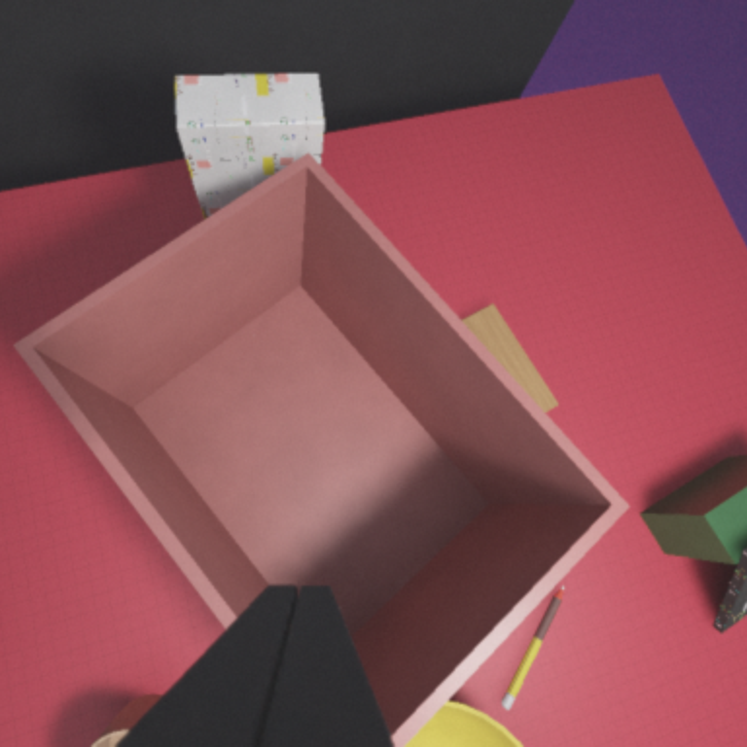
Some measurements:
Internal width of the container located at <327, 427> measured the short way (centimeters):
18.5 cm
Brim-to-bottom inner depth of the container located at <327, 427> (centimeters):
17.6 cm
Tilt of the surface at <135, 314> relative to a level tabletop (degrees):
90 deg
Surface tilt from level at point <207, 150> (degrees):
90 deg
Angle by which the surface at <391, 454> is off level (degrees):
0 deg
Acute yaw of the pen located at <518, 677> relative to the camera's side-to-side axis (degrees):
57 deg
